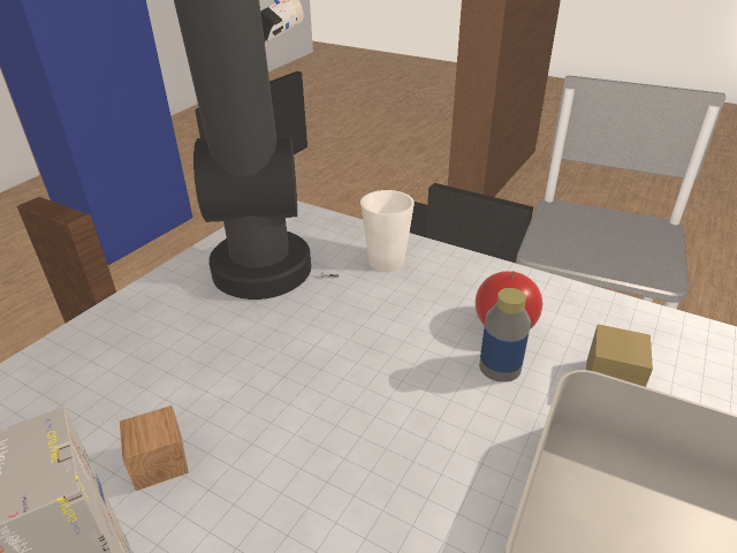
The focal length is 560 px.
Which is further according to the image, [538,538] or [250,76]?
[250,76]

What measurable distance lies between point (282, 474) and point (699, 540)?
0.380 metres

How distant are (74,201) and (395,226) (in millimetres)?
1874

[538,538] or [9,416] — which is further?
[9,416]

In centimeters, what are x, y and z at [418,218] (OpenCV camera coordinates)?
(19.0, -21.8, 208.4)

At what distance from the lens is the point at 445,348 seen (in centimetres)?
68.5

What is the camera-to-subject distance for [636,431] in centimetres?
55.2

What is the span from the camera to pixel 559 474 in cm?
53.1

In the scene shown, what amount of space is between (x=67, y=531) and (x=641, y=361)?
1.736ft

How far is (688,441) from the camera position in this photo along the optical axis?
1.737 ft

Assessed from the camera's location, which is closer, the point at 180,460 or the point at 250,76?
the point at 180,460

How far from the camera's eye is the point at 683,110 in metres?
1.489

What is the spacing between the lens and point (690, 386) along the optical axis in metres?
0.625

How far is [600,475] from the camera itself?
1.734 ft

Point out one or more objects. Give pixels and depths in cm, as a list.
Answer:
- bottle (504, 336): 59.9 cm
- cube (152, 447): 51.4 cm
- block (621, 354): 58.8 cm
- cup (387, 227): 77.1 cm

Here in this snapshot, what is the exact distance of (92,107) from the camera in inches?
81.71

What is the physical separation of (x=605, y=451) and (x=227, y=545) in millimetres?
370

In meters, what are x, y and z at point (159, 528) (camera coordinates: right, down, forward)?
(-0.183, 0.221, 0.500)
